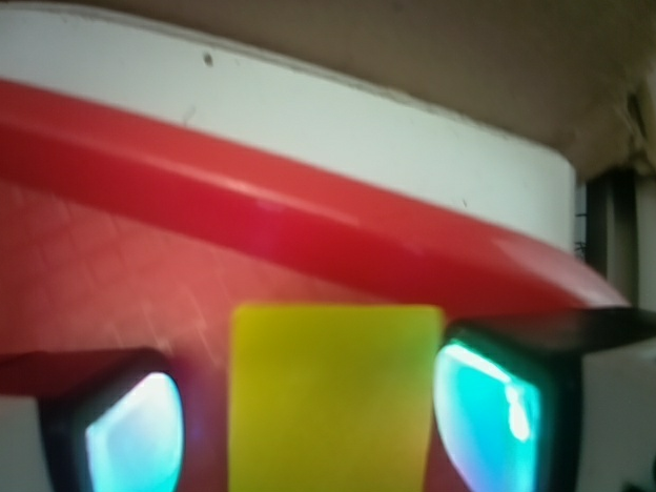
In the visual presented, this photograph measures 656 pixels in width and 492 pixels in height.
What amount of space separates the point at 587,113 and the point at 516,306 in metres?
0.06

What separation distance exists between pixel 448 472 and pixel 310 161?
0.263 feet

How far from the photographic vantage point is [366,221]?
66 millimetres

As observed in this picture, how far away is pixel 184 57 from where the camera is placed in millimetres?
96

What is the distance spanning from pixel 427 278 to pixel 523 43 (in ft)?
0.21

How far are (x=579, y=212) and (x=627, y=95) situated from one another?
3.5 centimetres

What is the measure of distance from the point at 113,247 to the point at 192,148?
0.03 meters

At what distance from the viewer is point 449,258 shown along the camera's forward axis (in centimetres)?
6.8

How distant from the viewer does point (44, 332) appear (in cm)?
6.5

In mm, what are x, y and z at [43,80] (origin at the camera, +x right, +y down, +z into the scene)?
(-80, -47, 87)

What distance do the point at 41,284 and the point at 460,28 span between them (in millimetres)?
114

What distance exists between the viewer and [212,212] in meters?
0.07

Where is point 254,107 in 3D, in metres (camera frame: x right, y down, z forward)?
(-0.020, -0.039, 0.095)

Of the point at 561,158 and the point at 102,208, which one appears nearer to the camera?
the point at 102,208

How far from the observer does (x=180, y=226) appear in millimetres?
73

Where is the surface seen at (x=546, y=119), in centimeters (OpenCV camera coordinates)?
(6.5, -3.7, 10.1)

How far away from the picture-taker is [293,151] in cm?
9.4

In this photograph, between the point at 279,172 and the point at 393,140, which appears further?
the point at 393,140

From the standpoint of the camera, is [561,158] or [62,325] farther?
[561,158]

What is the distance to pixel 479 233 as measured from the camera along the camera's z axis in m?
0.07

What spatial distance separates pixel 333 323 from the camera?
61 millimetres
